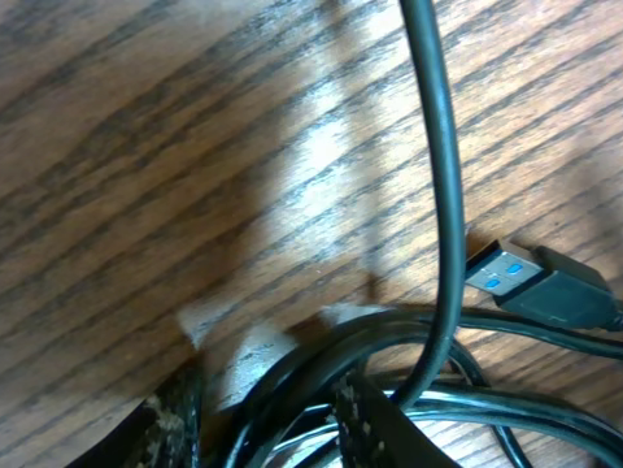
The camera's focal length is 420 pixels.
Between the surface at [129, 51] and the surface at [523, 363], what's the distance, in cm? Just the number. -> 12.3
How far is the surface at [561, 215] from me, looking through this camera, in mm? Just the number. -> 105
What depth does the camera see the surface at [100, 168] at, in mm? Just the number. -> 73
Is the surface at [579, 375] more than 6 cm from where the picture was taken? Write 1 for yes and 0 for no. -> 1
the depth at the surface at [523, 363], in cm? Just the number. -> 12.1
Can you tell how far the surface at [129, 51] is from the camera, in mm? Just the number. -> 68
